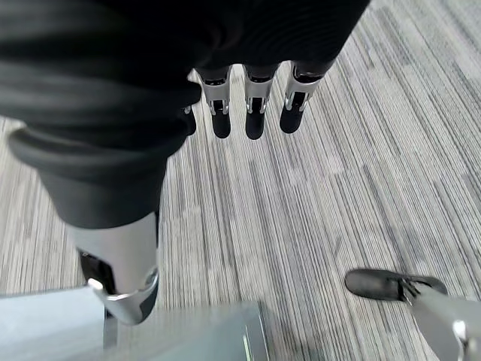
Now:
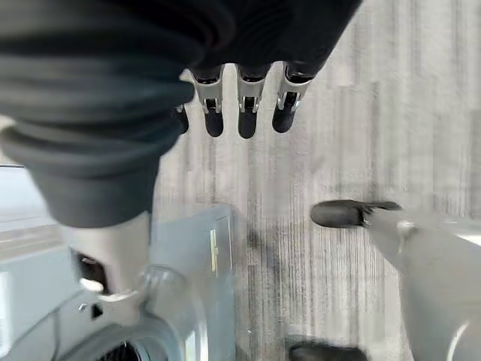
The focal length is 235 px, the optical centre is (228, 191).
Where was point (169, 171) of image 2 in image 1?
[188, 271]
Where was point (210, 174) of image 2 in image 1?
[231, 271]
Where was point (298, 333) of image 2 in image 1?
out of view
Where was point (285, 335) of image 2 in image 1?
out of view
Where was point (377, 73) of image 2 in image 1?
[363, 158]
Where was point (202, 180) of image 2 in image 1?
[224, 280]
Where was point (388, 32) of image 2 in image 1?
[361, 127]
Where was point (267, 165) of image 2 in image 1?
[286, 254]
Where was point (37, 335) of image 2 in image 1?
out of view
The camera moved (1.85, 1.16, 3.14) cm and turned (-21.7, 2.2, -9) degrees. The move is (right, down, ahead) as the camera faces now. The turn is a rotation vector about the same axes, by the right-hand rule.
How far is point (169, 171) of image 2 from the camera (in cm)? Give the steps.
In image 1: (188, 271)
Lens distortion: small
Without the rotation = (188, 271) rotated by (21.7, -2.2, 9) degrees = (176, 172)
Shift in x = 176 - 169 = 7 px, too small to triangulate
Depth ≈ 72.2 cm
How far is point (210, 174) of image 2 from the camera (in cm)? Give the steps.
In image 1: (231, 271)
Lens distortion: small
Without the rotation = (231, 271) rotated by (21.7, -2.2, 9) degrees = (217, 178)
Shift in x = 217 - 210 = 7 px, too small to triangulate
Depth ≈ 67.4 cm
